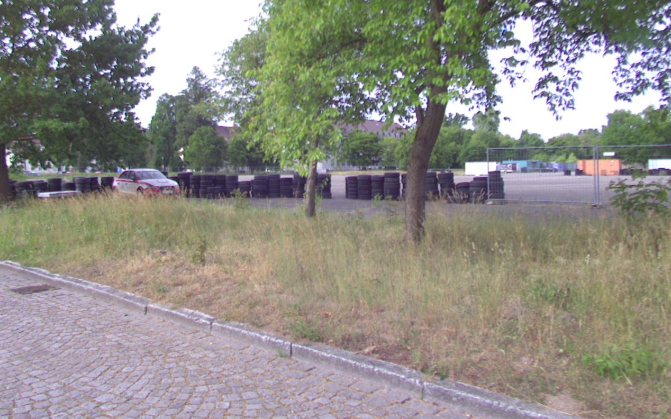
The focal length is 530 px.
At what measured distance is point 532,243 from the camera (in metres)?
7.53

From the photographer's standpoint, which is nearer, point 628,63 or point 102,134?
point 628,63

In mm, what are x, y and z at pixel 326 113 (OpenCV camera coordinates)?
(-106, -1030, 5772)

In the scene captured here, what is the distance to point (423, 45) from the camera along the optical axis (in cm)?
532

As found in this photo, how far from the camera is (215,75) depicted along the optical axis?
452 inches

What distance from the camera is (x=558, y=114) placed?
900 cm

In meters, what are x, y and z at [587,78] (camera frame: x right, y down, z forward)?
(4.04, -2.08, 8.77)

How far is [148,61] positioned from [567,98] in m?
14.3

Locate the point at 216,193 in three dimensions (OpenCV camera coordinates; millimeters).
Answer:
(-5581, -732, 24297)

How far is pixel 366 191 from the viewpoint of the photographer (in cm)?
2236

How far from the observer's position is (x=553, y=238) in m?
7.85

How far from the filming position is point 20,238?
9454mm

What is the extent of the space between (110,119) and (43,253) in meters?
10.1

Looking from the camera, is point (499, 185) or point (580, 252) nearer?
point (580, 252)

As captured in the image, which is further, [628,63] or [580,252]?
[628,63]

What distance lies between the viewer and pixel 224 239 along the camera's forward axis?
8.70 metres

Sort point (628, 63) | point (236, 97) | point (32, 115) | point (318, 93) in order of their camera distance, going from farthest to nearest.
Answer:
point (32, 115) > point (236, 97) > point (628, 63) > point (318, 93)

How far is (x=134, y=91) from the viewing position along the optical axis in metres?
17.5

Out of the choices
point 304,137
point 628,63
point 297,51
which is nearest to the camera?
point 304,137

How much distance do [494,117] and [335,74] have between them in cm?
452

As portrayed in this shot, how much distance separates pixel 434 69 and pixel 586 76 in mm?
4170

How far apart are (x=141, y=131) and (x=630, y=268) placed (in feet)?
62.6

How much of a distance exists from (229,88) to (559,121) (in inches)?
258
